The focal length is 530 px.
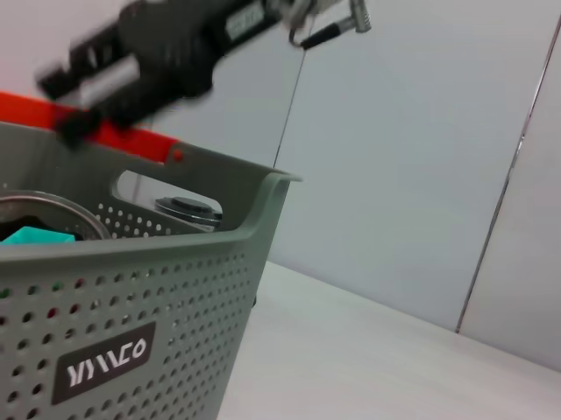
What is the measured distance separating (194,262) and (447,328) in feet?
2.319

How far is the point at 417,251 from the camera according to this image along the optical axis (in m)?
0.903

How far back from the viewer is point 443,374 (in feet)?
2.108

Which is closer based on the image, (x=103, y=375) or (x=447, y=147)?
(x=103, y=375)

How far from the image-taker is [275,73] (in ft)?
3.059

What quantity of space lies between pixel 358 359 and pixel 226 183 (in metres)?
0.309

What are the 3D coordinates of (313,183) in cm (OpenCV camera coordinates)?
(7.0, -5.6, 97.6)

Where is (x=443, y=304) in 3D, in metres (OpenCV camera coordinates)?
(0.278, 0.151, 0.885)

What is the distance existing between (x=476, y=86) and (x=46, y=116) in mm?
675

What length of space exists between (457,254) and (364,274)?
15.8 centimetres

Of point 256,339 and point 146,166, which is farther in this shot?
point 256,339

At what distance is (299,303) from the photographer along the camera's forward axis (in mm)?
774

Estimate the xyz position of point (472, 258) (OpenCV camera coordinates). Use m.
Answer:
(0.318, 0.073, 0.869)

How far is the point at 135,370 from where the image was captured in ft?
0.835

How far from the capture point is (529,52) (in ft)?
2.752

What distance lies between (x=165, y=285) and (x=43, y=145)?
26.9cm

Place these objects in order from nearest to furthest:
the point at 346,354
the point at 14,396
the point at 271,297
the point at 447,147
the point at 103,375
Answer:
the point at 14,396 < the point at 103,375 < the point at 346,354 < the point at 271,297 < the point at 447,147

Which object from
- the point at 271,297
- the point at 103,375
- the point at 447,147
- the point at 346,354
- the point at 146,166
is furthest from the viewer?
the point at 447,147

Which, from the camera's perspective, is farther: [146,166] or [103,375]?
[146,166]

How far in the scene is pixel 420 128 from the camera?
90.6cm

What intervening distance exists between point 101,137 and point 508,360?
2.084 feet

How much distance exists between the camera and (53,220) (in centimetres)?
31.4

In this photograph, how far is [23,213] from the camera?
307 mm
